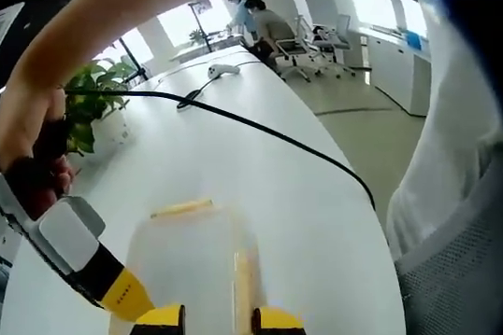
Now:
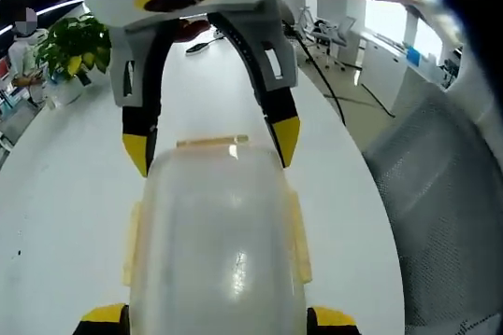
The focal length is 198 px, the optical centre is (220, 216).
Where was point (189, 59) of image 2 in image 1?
[180, 115]
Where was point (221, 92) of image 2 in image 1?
[206, 185]
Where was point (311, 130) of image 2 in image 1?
[326, 247]
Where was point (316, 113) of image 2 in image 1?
[335, 204]
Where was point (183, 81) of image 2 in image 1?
[167, 164]
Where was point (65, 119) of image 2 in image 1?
hidden
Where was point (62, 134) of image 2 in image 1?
hidden
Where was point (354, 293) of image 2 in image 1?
out of view
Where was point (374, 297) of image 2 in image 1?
out of view
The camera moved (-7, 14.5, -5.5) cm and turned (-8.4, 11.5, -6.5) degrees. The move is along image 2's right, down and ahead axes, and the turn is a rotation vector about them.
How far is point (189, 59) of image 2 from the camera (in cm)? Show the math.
In image 1: (180, 115)
Lens distortion: too large to triangulate
Depth ~ 45.8 cm
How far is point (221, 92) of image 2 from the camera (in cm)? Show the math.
In image 1: (206, 185)
Lens distortion: too large to triangulate
Depth ~ 32.4 cm
